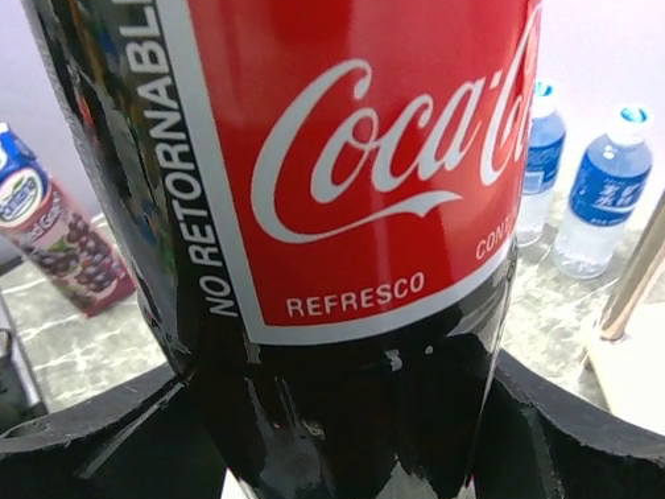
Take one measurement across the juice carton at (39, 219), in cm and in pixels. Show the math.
Real span: about 7.2 cm
Edges: (15, 244), (66, 193)
Apparent span = sqrt((66 - 15)^2 + (244 - 193)^2) = 72 px
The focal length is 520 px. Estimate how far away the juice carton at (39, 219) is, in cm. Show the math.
Depth = focal length * real span / apparent span = 520 * 7.2 / 72 = 52.0 cm
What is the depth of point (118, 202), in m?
0.063
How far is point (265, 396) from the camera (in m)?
0.075
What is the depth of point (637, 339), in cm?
48.0
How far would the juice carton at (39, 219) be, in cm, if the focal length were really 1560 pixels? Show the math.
Depth = focal length * real span / apparent span = 1560 * 7.2 / 72 = 156.0 cm
